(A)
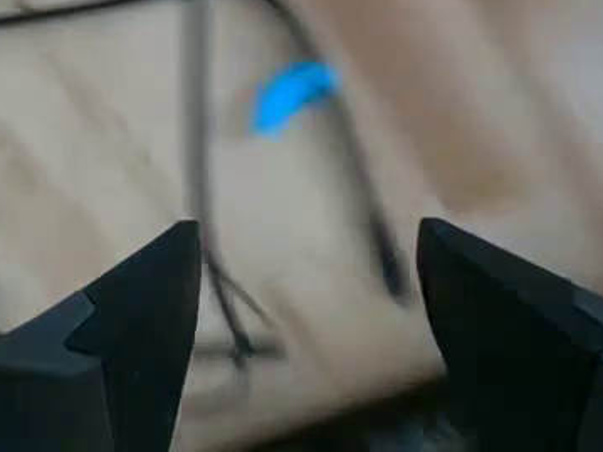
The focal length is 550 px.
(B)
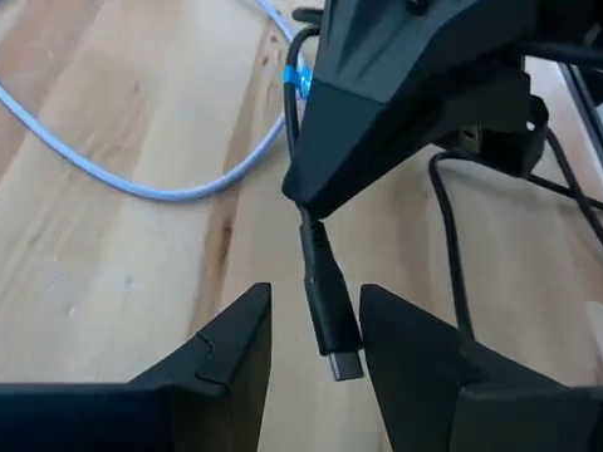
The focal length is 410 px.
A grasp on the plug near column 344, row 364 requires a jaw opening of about 10 mm.
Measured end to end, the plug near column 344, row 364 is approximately 45 mm.
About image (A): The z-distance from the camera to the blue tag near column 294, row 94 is 204 mm.
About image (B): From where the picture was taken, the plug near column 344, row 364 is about 96 mm away.
